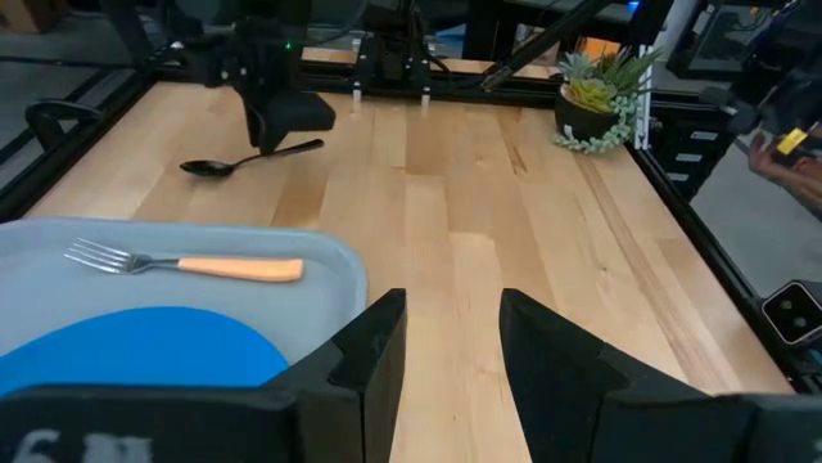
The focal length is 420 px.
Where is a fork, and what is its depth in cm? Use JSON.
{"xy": [109, 259], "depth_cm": 38.5}
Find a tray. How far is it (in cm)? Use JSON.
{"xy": [58, 293], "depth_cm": 35.3}
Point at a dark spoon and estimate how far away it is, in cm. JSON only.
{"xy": [201, 167], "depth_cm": 47.6}
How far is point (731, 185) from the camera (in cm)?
238.7
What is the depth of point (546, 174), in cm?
56.4
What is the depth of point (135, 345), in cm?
31.2
